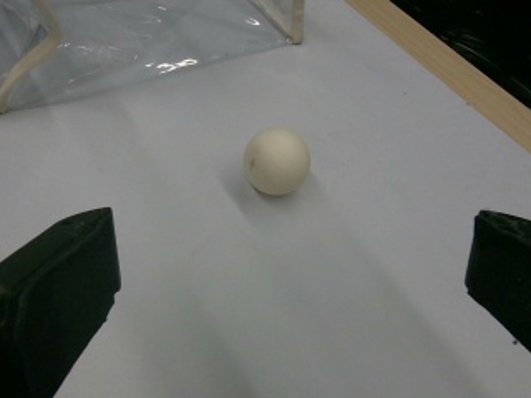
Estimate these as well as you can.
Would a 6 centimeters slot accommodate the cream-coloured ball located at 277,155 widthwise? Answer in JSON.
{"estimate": true}
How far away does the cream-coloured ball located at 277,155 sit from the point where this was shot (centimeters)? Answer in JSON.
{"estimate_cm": 20}
